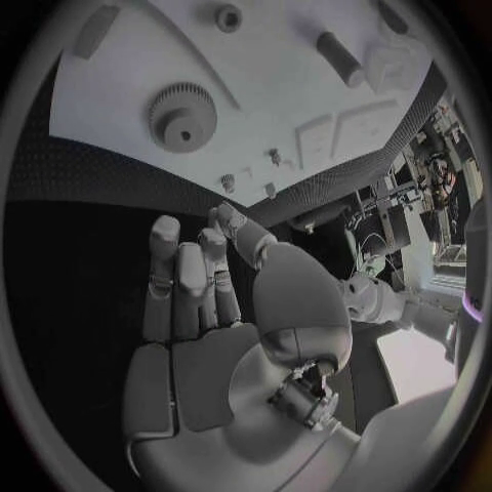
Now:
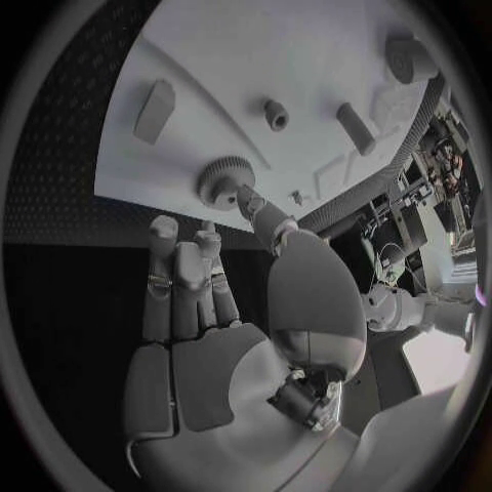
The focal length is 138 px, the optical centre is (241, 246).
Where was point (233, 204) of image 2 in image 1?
[189, 143]
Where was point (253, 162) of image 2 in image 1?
[216, 97]
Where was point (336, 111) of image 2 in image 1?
[316, 38]
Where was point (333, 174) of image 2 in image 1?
[318, 137]
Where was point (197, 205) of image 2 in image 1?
[153, 149]
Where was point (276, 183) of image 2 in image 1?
[247, 133]
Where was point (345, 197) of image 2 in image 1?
[332, 176]
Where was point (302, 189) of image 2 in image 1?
[282, 149]
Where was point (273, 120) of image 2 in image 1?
[220, 18]
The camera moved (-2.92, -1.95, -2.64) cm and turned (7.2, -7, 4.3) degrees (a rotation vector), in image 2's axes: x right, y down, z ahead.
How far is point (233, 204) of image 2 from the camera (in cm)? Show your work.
Match in image 1: (189, 143)
Lens distortion: too large to triangulate
Estimated depth ~ 14.4 cm
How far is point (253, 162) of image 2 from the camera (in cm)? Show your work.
Match in image 1: (216, 97)
Lens distortion: too large to triangulate
Estimated depth ~ 13.1 cm
